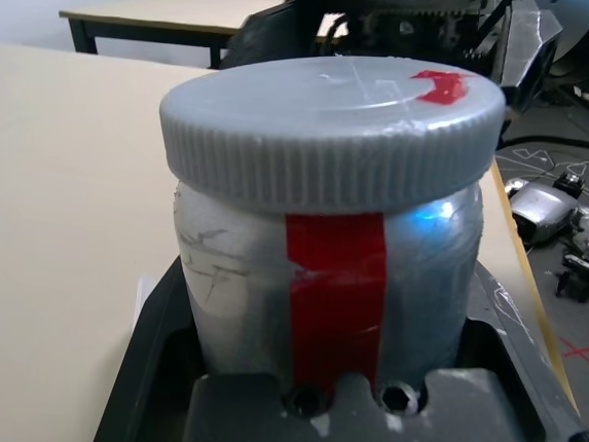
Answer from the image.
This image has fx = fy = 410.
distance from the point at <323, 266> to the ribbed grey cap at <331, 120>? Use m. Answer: 0.022
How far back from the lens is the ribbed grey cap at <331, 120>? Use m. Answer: 0.057
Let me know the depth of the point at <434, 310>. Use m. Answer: 0.070
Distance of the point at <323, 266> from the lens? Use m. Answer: 0.063
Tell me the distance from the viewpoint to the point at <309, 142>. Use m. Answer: 0.054
